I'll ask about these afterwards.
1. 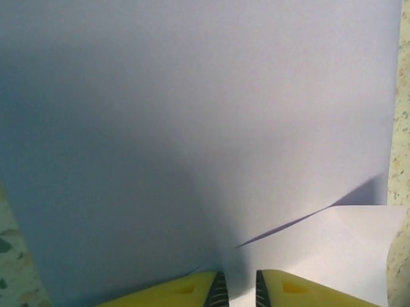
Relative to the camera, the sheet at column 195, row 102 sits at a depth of 8 cm.
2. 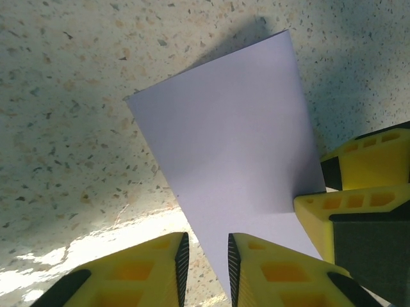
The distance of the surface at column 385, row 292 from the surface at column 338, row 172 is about 8 cm.
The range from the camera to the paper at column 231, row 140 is 14 cm.
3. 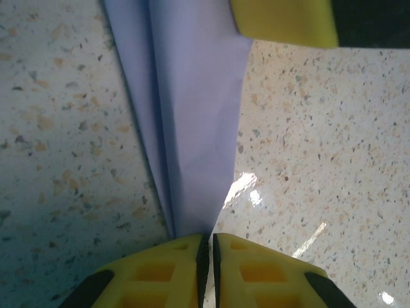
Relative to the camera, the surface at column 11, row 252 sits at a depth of 7 cm.
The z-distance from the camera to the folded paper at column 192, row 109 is 9 cm.
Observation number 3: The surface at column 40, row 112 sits 7 cm from the camera.
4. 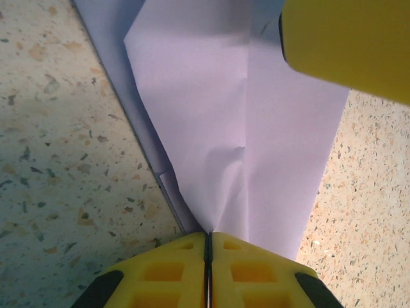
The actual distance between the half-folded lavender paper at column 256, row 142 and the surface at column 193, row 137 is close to 3 cm.
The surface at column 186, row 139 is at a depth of 9 cm.
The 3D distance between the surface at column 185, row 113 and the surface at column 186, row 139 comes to 1 cm.
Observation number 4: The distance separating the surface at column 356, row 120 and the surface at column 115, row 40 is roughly 14 cm.
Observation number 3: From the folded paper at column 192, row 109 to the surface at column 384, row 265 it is 15 cm.
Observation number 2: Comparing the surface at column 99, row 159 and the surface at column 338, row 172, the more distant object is the surface at column 338, row 172.
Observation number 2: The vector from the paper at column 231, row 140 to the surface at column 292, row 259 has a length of 8 cm.
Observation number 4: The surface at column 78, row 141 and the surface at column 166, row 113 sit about 3 cm from each other.
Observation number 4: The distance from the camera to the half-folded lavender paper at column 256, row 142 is 11 cm.
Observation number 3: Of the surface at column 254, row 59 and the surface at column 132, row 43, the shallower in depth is the surface at column 132, row 43.
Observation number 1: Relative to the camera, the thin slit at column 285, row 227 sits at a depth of 10 cm.
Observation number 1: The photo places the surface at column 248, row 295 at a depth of 10 cm.
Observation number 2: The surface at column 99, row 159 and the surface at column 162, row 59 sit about 5 cm from each other.
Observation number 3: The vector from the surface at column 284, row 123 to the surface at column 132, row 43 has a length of 7 cm.
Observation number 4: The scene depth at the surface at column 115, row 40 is 8 cm.
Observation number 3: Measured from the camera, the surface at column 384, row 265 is 14 cm away.
